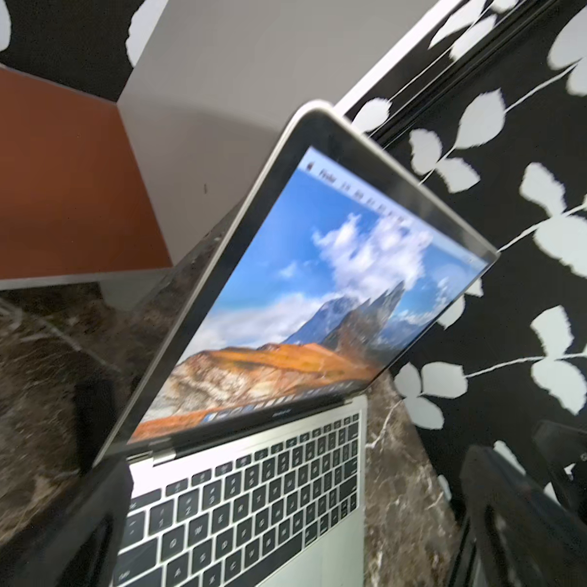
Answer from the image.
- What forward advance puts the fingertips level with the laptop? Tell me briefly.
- 3.7 inches ahead.
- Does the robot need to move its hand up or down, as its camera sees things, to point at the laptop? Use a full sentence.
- It has to go up to point at the laptop.
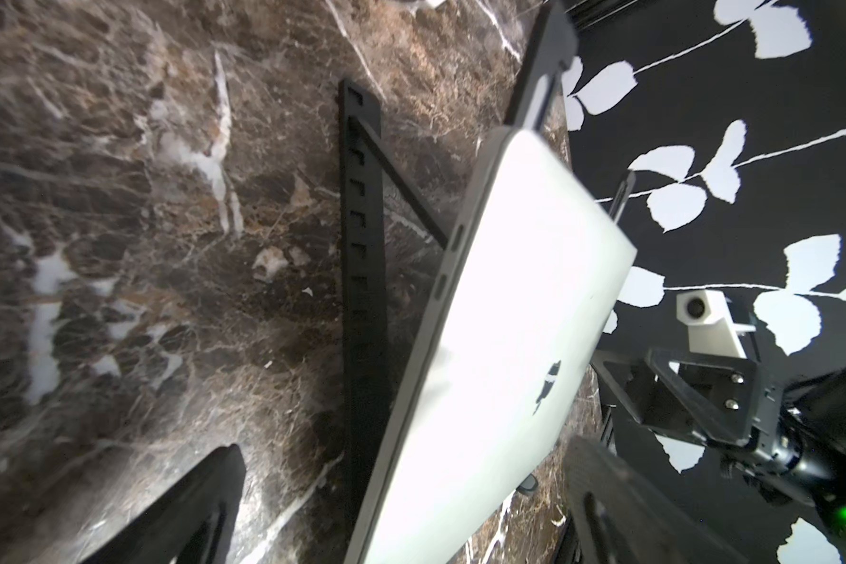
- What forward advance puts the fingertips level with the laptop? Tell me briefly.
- 2.0 inches ahead.
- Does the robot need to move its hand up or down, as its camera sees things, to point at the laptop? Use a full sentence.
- It has to go up to point at the laptop.
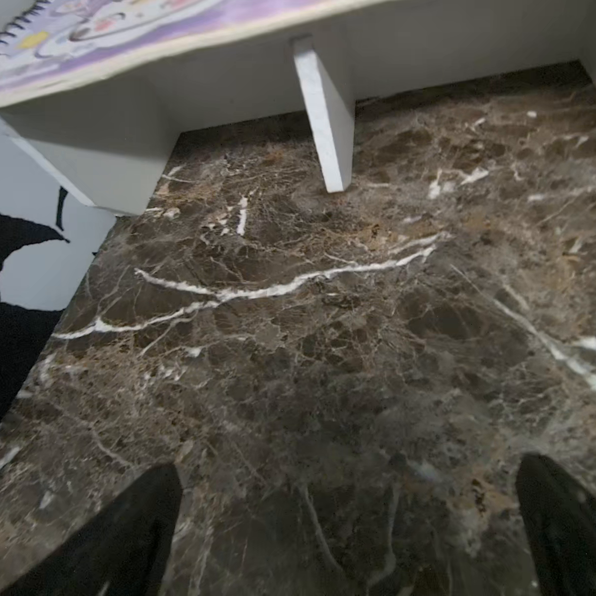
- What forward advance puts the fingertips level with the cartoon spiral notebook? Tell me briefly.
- 5.5 inches ahead.
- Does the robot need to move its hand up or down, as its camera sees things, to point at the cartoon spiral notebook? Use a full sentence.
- It has to go up to point at the cartoon spiral notebook.
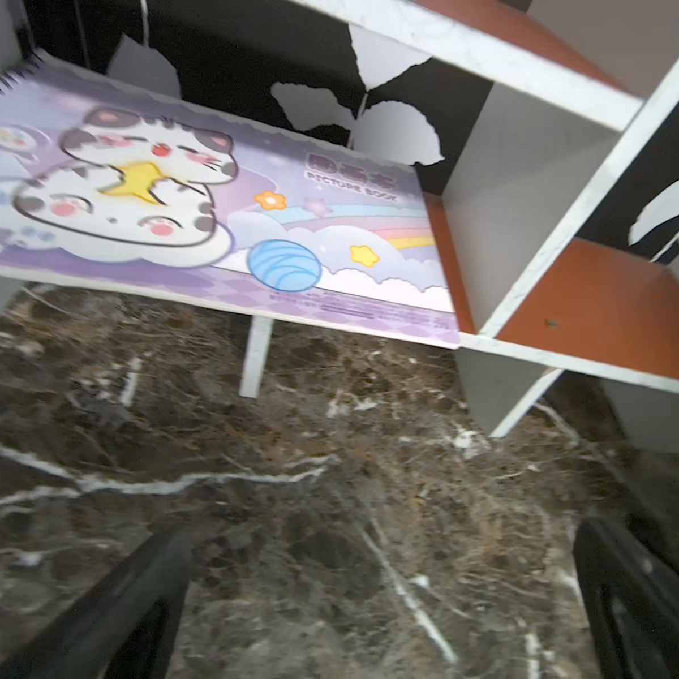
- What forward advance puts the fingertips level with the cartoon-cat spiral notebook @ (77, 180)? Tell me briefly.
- 5.9 inches ahead.
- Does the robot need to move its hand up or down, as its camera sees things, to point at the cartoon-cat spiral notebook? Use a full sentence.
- It has to go up to point at the cartoon-cat spiral notebook.
